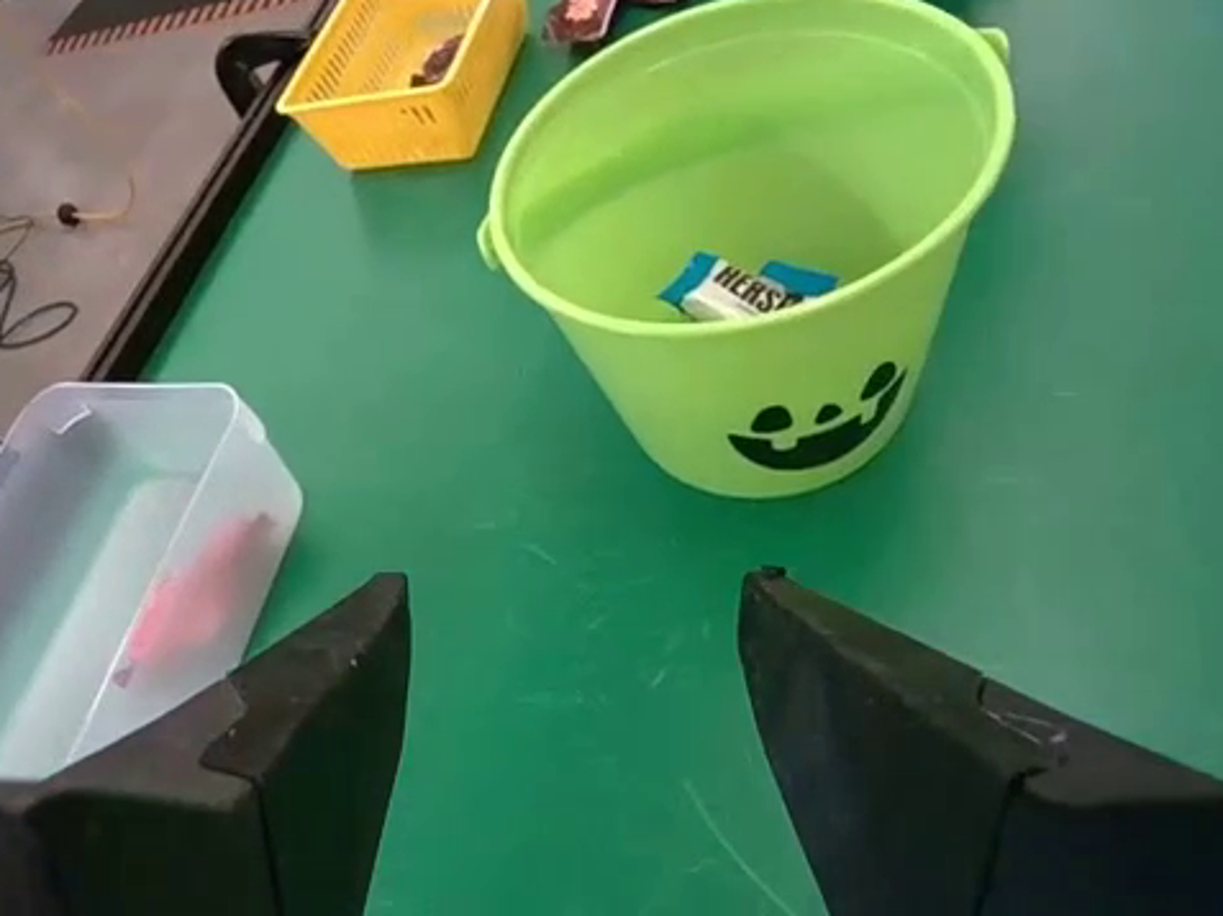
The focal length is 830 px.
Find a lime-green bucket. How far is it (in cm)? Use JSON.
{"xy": [783, 132], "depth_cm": 30.7}
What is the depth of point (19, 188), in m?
2.720
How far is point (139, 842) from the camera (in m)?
0.044
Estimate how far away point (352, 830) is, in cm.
8.1
